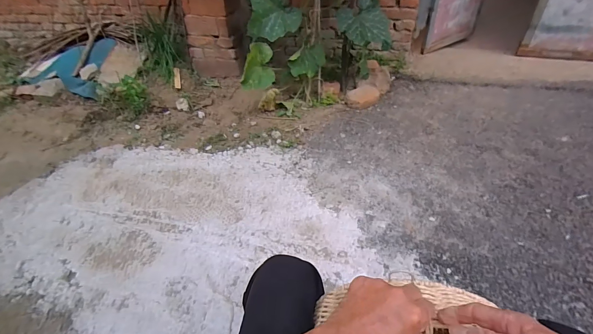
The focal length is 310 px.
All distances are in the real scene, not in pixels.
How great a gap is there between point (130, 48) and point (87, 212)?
5.296 ft

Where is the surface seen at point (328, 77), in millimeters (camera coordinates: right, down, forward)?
(224, -627, 2163)

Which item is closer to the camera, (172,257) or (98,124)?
(172,257)

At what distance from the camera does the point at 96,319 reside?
908 millimetres

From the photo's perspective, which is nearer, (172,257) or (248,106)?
(172,257)

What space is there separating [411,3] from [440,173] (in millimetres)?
1278

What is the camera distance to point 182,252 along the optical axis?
1.08m

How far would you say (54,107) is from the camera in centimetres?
196.1

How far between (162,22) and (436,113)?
1.97 m

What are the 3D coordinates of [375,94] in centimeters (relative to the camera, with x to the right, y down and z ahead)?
(46.9, -42.6, 182.4)

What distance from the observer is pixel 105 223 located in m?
1.20

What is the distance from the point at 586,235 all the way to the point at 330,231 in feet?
3.00

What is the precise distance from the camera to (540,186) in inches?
50.80

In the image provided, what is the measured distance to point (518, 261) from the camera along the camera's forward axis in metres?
1.01

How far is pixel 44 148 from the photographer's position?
175.6cm

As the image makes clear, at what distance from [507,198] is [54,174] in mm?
1998

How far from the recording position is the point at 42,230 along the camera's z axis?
1163 mm

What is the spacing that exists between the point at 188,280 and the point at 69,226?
573mm

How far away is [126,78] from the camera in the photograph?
189.5 cm

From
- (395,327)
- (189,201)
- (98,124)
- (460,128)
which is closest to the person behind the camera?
(395,327)

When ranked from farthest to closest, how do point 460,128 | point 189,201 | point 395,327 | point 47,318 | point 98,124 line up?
point 98,124 > point 460,128 > point 189,201 > point 47,318 > point 395,327

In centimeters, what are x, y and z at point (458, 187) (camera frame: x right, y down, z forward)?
(68.6, 8.8, 130.2)

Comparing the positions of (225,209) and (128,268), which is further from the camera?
(225,209)
